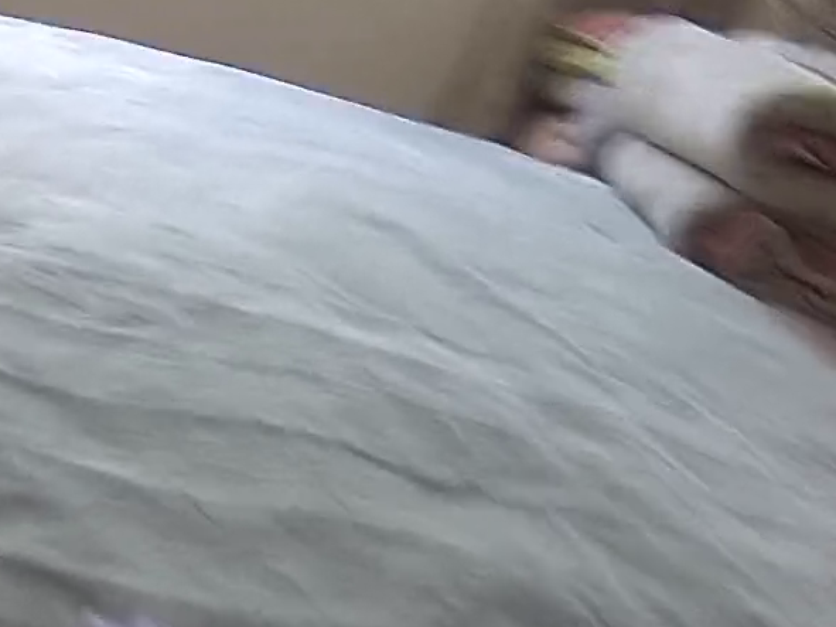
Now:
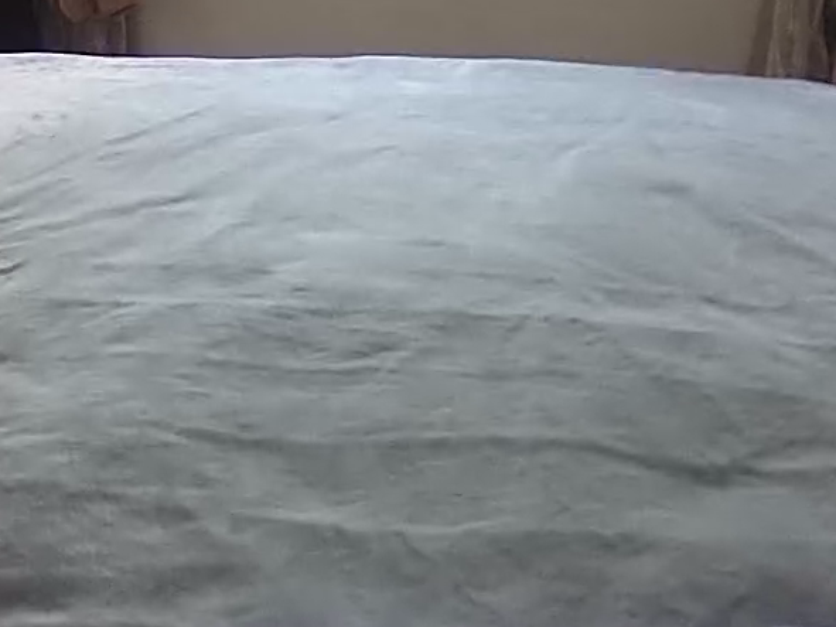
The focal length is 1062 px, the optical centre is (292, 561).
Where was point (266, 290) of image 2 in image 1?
[25, 242]
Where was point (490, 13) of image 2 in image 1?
[203, 15]
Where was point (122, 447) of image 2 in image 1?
out of view
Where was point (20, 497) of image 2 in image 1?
out of view
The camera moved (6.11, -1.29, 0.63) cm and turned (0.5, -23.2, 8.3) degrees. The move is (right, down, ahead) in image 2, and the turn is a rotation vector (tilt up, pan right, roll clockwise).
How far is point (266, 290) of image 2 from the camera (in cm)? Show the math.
In image 1: (25, 242)
Lens distortion: too large to triangulate
Estimated depth ≈ 47.0 cm
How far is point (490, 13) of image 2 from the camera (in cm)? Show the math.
In image 1: (203, 15)
Lens distortion: too large to triangulate
Estimated depth ≈ 220.9 cm
